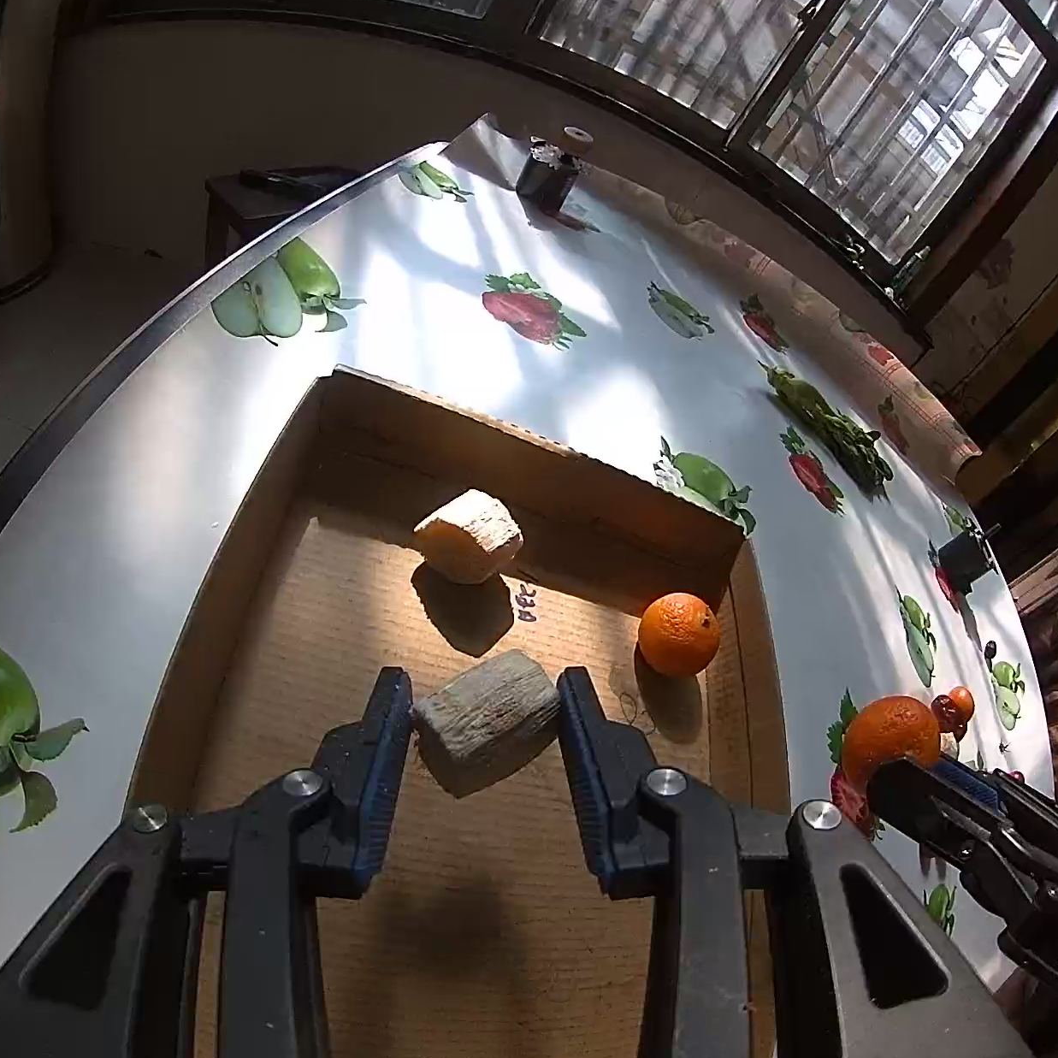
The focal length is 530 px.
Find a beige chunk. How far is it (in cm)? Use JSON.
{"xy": [493, 718], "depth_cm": 10.7}
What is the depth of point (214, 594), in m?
0.133
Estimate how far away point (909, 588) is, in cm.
36.1
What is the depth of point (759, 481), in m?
0.328
